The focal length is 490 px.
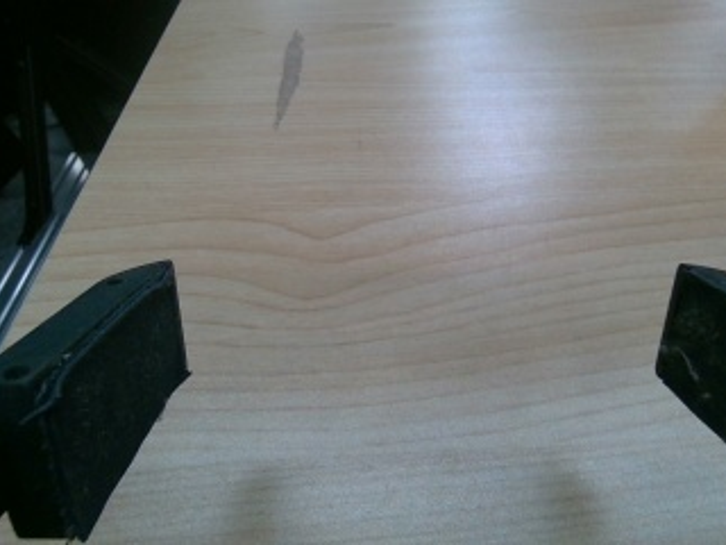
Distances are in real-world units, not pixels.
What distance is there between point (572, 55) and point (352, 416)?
8.70 inches

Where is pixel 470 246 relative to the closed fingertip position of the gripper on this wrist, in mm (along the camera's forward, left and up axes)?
(58, -26, 11)

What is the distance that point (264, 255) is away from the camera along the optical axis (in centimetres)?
17.2

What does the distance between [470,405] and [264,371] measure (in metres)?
0.059

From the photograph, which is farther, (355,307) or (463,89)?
(463,89)

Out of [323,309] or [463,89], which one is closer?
[323,309]

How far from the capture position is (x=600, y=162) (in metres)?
0.195

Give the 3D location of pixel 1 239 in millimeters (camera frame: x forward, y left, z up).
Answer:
(1055, 773, 70)

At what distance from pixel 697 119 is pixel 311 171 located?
0.168 m

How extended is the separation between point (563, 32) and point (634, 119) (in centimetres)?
8.5

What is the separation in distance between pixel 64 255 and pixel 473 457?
0.153 m

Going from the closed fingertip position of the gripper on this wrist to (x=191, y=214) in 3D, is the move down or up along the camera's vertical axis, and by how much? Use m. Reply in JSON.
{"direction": "up", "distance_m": 0.024}

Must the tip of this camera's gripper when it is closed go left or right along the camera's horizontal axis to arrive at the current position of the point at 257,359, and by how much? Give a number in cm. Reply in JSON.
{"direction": "left", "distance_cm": 4.3}

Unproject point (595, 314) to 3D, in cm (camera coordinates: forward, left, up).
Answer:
(14.9, -7.1, -1.3)

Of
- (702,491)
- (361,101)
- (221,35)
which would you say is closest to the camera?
(702,491)

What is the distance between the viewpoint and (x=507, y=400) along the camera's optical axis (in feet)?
0.436

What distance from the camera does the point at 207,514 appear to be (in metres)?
0.119

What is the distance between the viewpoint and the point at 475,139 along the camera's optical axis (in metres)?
0.209

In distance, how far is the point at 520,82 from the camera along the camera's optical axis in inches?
9.28

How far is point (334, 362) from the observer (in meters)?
0.144

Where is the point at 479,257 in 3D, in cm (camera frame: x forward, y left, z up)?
(16.6, -4.0, 0.5)

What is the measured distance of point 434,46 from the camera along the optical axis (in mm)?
263

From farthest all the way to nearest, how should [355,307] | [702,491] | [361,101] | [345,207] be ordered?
[361,101]
[345,207]
[355,307]
[702,491]

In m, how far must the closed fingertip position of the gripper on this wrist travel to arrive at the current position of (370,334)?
0.042

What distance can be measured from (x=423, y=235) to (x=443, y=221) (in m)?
0.010

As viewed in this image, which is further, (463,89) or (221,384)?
(463,89)

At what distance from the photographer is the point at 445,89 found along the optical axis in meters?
0.235
